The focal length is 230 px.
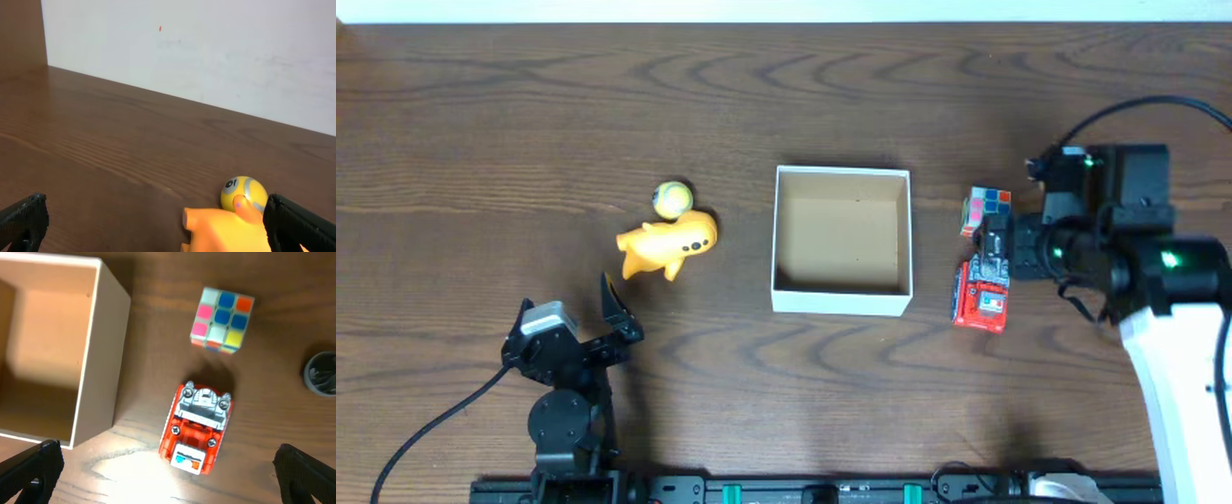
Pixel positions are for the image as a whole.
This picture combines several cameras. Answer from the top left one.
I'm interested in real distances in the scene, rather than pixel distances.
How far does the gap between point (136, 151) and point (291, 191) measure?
26.5 centimetres

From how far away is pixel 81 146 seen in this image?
38.7 centimetres

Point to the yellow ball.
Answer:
[244,194]

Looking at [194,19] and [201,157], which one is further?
[194,19]

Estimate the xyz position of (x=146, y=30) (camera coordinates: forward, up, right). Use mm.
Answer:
(570, 243, -55)

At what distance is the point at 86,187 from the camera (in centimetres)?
31.2

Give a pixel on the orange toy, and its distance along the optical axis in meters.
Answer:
[228,227], 0.219 meters

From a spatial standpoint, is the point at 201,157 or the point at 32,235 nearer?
the point at 32,235

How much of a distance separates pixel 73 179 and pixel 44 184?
3.8cm

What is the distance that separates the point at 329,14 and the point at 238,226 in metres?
0.474

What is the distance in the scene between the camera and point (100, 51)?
0.629 metres

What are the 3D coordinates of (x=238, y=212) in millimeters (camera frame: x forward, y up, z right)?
(235, -88, 71)

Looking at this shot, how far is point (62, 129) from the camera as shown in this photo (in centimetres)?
41.8

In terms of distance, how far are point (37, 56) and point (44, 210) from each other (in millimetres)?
688

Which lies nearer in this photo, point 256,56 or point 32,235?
point 32,235

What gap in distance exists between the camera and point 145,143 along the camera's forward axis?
42.6cm

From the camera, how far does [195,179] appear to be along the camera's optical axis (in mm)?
364

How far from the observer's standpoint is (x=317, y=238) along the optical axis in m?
0.071

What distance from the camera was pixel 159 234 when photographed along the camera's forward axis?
0.271 metres
